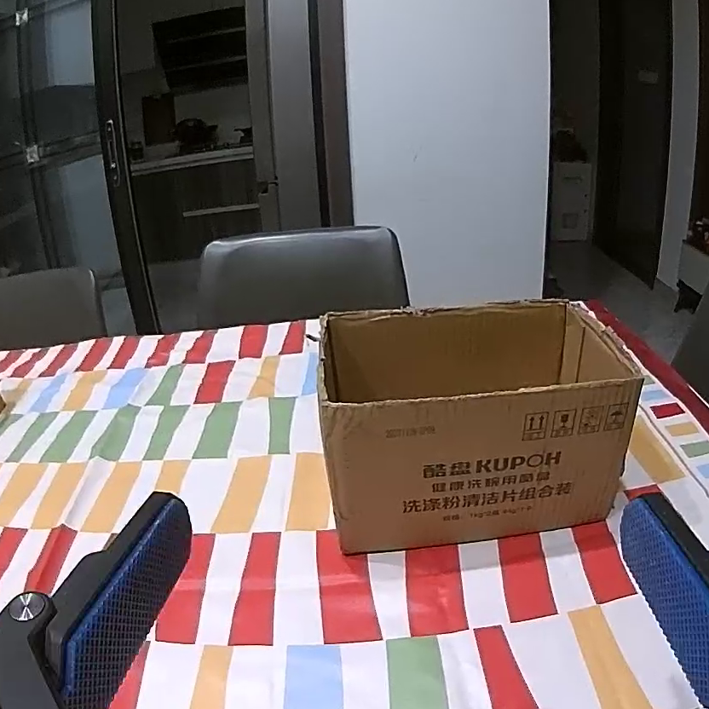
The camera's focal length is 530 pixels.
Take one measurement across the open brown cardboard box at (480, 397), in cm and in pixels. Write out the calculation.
Actual size ≈ 20.6 cm
Edges: (472, 306), (495, 540)
Apparent size = √((495 − 472)² + (540 − 306)²) = 235 px
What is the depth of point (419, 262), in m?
1.599
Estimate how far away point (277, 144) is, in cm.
160.4
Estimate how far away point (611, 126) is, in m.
3.187
